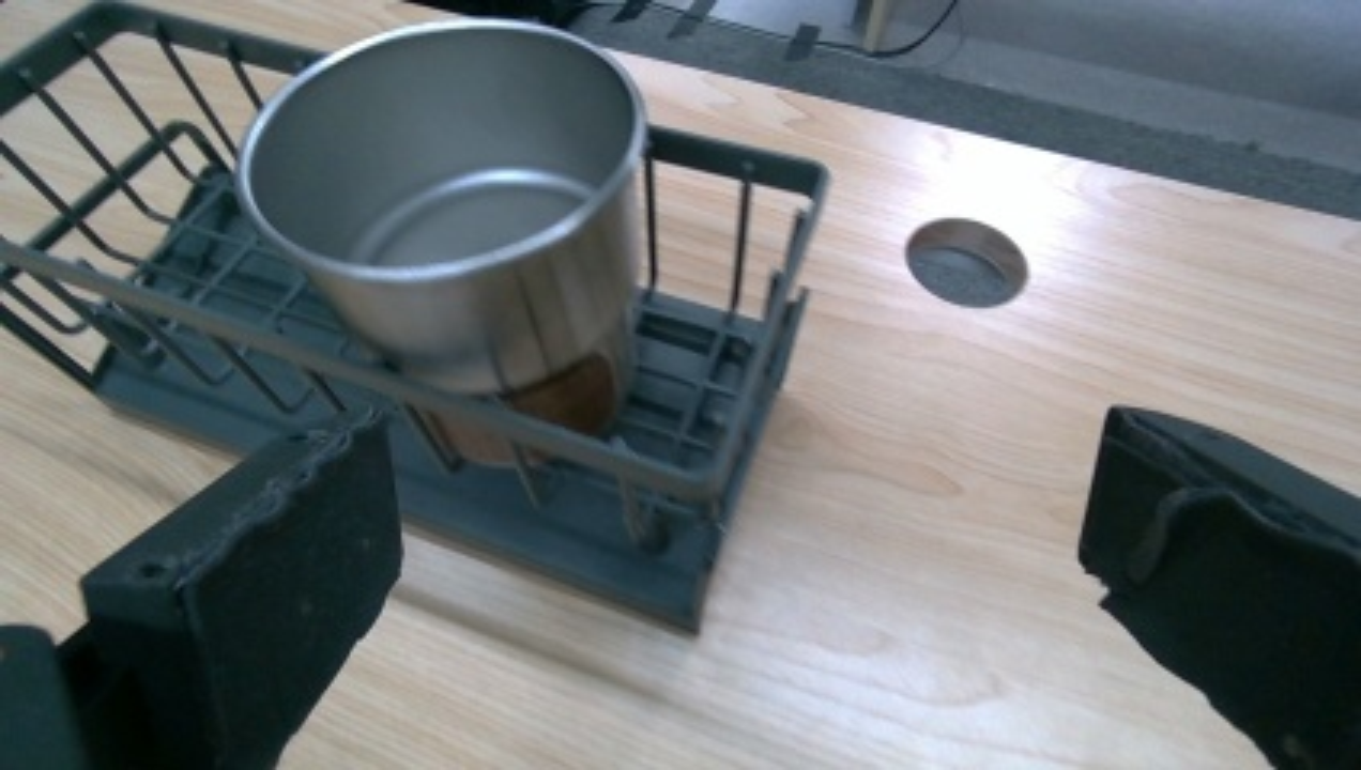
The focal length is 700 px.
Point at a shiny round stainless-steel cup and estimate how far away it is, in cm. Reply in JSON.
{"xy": [441, 152], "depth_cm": 18.1}
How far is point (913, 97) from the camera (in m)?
1.37
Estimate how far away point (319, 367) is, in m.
0.15
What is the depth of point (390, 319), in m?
0.13
